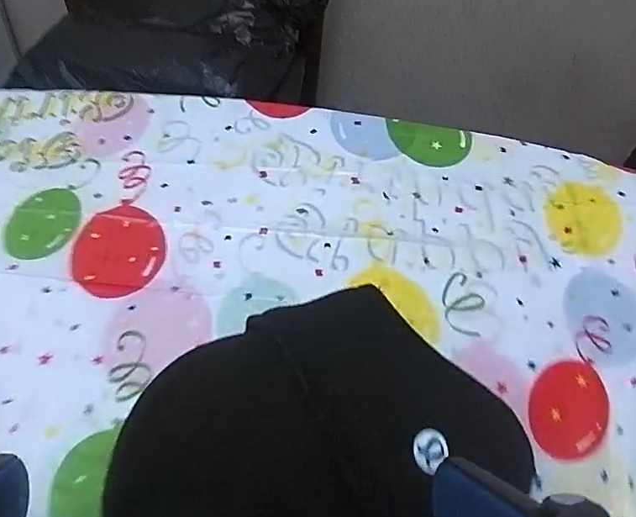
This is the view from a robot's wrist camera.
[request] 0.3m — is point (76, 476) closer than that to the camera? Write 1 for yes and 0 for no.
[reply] 1
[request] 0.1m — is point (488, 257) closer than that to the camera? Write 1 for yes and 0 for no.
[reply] 0
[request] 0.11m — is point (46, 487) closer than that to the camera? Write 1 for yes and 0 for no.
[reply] 0
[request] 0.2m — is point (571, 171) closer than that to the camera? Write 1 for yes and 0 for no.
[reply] 0
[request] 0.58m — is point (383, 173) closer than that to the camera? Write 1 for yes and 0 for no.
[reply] 1
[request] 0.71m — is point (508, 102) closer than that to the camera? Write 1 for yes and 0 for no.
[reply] 0
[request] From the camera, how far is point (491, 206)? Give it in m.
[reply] Approximately 0.271m
